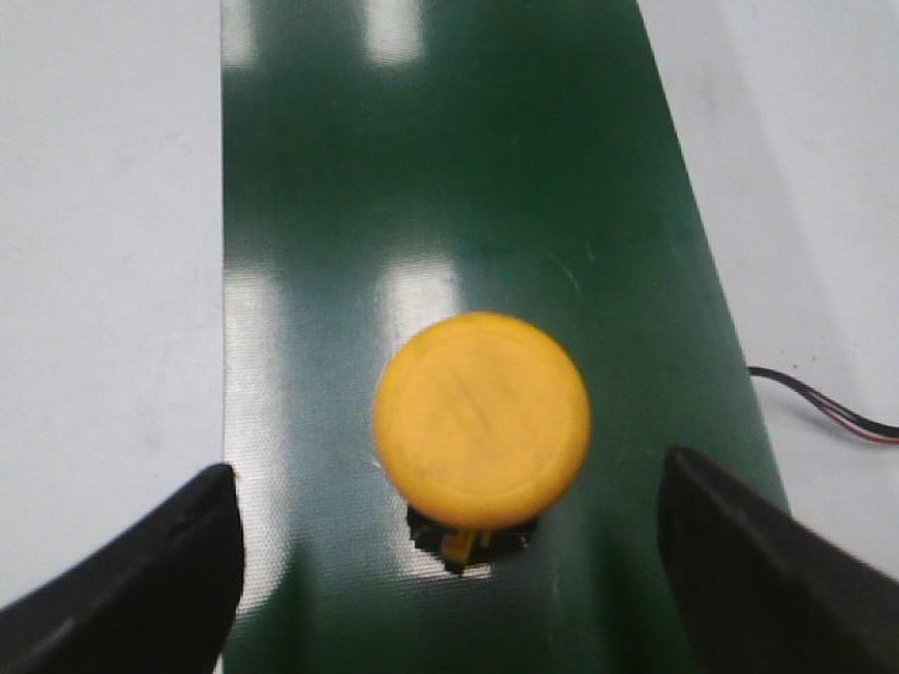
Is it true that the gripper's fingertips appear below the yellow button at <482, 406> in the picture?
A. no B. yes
B

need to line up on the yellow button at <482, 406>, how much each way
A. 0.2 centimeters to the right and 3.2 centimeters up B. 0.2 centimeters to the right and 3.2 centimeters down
A

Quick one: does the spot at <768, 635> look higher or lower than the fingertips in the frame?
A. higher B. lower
B

